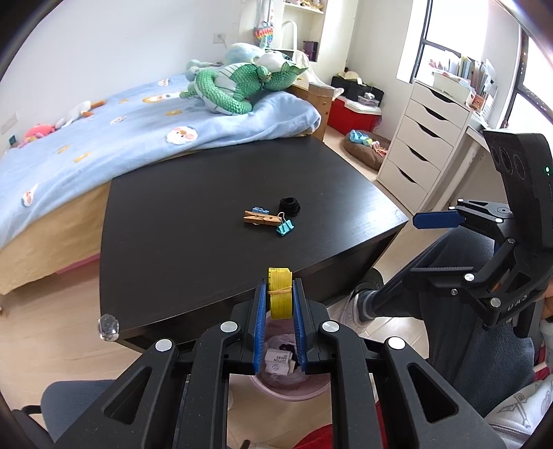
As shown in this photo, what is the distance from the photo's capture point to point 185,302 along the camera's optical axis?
0.248 meters

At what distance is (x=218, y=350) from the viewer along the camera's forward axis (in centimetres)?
6.5

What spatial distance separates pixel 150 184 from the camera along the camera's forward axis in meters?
0.391

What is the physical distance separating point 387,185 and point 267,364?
113.7 cm

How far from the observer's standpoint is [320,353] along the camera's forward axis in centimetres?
6.8

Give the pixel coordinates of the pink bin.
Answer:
(294,392)

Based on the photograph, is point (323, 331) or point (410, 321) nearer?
point (323, 331)

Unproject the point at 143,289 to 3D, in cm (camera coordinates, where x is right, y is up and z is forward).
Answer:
(-19.0, -7.8, 24.7)

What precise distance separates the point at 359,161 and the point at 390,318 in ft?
3.489

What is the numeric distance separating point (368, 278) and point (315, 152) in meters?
0.436

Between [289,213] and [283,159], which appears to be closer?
[289,213]

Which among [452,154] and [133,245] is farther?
[452,154]

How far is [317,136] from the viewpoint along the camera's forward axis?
64.4 centimetres

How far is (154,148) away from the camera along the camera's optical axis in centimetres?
43.6

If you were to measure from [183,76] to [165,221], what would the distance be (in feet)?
4.503

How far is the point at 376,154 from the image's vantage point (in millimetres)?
1252

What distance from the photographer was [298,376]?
1.594 ft

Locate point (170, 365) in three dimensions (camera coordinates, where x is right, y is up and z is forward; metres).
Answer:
(-0.038, -0.046, 0.057)
